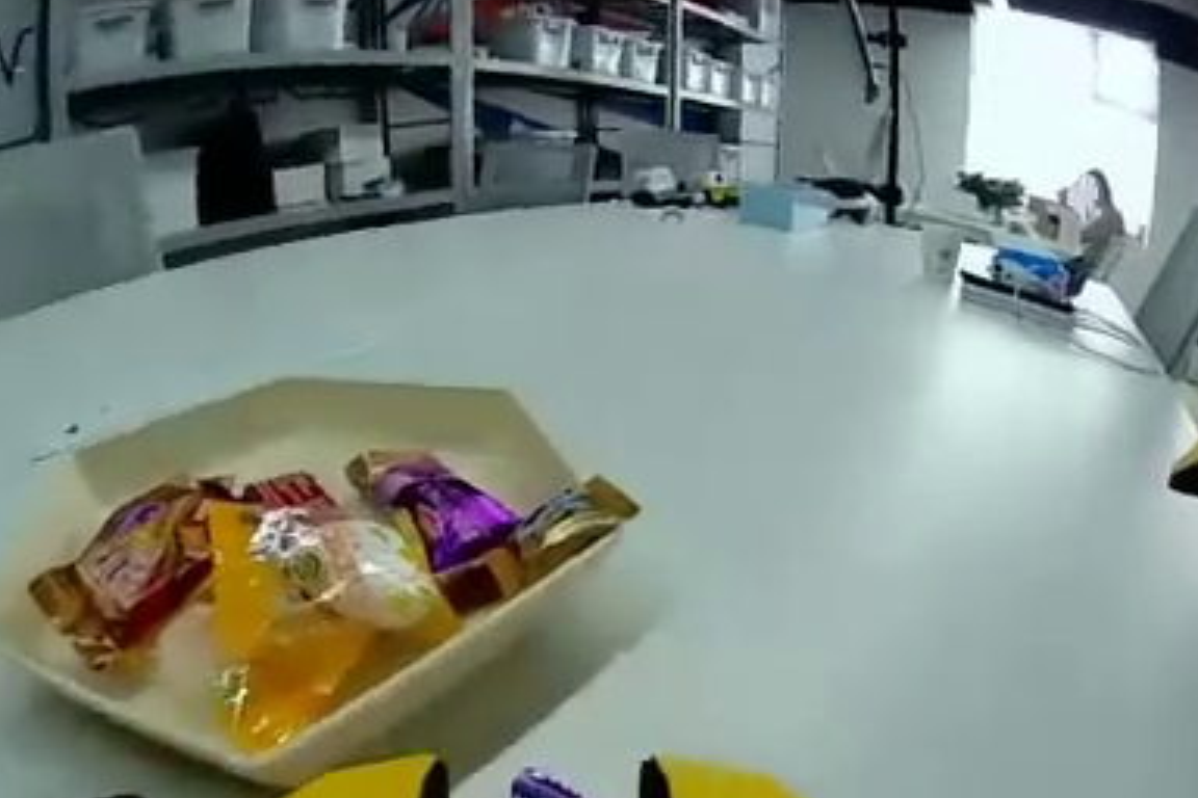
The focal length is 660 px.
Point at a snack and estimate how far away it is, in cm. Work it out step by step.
Pixel: (581, 512)
Edges: (518, 556), (617, 491)
Size in the image = √((617 − 518)² + (556 − 491)²) = 118 px
True size ≈ 3.4 cm
Depth = focal length × true size ÷ size in the image = 660 × 3.4 ÷ 118 = 19.0 cm
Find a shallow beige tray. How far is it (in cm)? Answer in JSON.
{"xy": [285, 425], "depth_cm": 28.9}
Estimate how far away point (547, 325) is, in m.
0.496
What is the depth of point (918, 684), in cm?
16.9
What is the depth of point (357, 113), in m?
2.470
